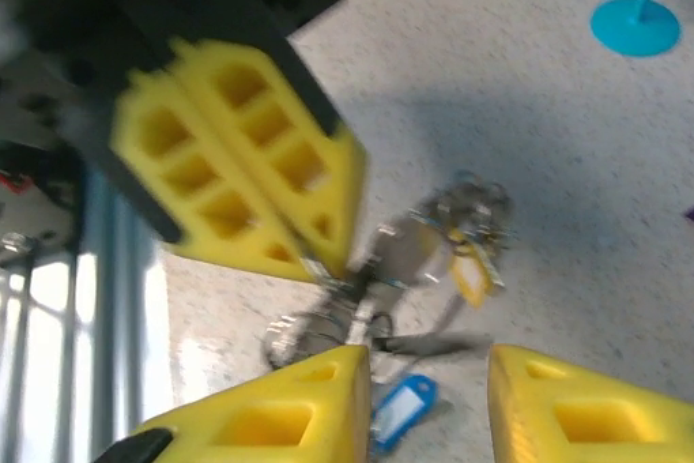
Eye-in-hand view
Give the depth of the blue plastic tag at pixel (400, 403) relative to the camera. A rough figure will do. 29 cm
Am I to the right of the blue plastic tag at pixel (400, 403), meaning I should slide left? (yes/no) yes
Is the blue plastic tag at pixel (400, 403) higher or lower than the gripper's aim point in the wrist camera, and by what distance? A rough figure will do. 17 cm down
